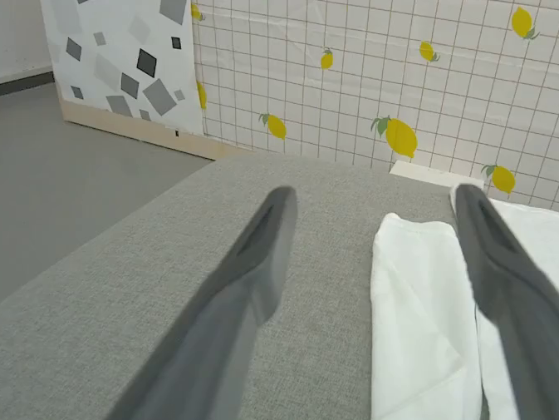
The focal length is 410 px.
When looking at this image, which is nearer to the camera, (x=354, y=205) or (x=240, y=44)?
(x=354, y=205)

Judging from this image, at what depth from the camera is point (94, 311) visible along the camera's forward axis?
0.307 m

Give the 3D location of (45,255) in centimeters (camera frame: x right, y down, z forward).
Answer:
(-49.5, 9.4, 98.3)

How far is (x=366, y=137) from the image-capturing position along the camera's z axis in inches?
39.78

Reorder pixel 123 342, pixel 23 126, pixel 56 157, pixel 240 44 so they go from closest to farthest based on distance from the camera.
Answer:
pixel 123 342, pixel 240 44, pixel 56 157, pixel 23 126

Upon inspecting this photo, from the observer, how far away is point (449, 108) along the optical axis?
874 millimetres

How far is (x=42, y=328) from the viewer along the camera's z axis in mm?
299

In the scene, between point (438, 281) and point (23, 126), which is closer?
point (438, 281)

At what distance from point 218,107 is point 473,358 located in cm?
105.4

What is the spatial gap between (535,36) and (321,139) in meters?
0.564

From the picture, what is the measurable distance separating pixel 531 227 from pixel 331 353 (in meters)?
0.252

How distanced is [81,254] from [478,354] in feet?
1.022

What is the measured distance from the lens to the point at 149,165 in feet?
4.248

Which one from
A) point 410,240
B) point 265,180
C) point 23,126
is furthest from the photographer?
point 23,126

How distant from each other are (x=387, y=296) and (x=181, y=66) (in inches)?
41.52

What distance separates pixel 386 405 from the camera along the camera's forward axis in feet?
0.746

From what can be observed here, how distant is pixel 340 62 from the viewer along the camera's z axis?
0.947 m

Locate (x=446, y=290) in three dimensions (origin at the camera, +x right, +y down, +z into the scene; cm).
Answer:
(12.2, 6.0, 29.1)

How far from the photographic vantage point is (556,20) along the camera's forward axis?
68.9cm

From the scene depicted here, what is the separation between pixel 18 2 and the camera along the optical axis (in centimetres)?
163.4

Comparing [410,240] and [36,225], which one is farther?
[36,225]

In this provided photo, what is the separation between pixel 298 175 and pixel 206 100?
2.612 feet

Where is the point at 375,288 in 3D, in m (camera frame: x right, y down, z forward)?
(0.069, 0.057, 0.297)
